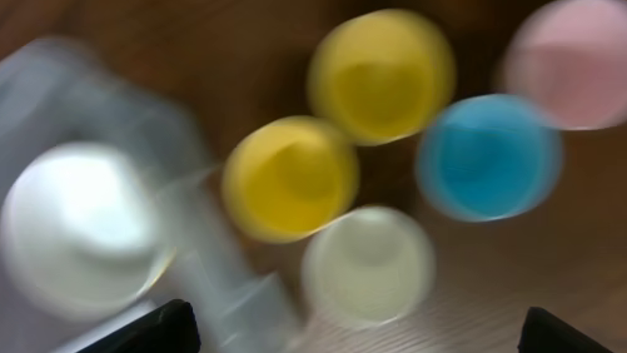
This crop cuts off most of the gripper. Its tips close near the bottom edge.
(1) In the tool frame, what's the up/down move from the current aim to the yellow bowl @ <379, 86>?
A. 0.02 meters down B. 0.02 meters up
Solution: B.
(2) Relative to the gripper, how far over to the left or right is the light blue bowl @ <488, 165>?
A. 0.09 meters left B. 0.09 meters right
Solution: B.
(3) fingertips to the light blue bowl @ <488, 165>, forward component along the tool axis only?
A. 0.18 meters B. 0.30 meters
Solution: A.
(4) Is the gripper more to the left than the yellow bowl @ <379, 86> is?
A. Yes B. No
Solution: A.
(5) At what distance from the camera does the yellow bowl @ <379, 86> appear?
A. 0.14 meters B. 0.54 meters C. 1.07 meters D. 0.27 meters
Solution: D.
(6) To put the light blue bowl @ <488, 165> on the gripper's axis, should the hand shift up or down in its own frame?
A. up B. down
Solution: B.
